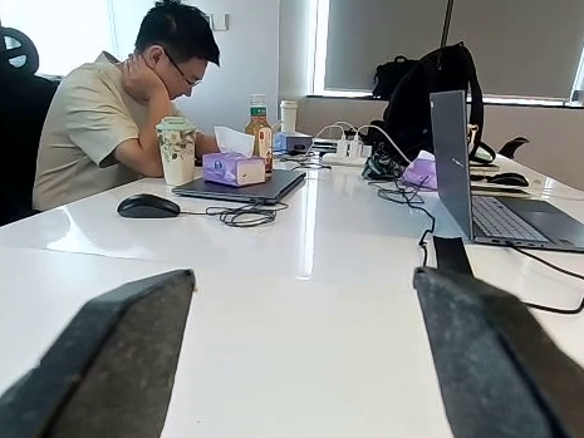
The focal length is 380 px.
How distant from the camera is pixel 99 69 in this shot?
3.602 ft

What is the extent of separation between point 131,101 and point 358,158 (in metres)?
0.687

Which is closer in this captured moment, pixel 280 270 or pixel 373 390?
pixel 373 390

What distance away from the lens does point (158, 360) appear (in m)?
0.080

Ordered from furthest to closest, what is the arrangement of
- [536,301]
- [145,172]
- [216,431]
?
[145,172], [536,301], [216,431]

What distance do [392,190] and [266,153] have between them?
327 millimetres

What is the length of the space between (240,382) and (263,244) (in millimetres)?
311

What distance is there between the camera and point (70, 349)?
6.3cm

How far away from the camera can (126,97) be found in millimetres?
1125

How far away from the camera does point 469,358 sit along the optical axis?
2.69 inches

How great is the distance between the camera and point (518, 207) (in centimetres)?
80.0

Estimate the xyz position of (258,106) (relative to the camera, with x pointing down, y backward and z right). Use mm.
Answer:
(-271, -965, -80)

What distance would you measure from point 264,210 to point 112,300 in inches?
27.15

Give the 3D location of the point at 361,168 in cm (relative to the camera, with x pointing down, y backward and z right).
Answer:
(-15.8, -122.0, 22.0)

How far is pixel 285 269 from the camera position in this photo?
20.26 inches

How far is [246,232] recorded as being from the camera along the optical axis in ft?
2.129

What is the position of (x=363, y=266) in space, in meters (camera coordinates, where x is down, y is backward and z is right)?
(0.067, -0.524, 0.100)

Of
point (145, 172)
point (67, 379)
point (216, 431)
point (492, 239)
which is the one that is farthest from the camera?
point (145, 172)

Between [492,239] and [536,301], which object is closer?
[536,301]

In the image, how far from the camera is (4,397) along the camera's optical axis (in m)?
0.057

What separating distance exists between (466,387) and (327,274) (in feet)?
1.419

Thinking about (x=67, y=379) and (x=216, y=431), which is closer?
(x=67, y=379)

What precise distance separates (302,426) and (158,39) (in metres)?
1.116
